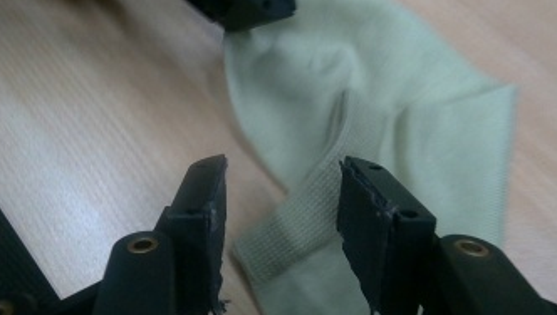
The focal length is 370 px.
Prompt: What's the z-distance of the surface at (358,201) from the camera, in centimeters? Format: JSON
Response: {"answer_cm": 8.6}

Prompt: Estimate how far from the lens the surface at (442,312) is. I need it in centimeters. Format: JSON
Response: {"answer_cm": 6.7}

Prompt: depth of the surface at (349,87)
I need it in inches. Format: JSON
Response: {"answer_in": 5.1}

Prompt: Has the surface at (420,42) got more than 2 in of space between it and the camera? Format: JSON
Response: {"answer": true}

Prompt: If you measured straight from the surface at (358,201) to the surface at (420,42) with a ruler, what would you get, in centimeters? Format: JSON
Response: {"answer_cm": 8.5}

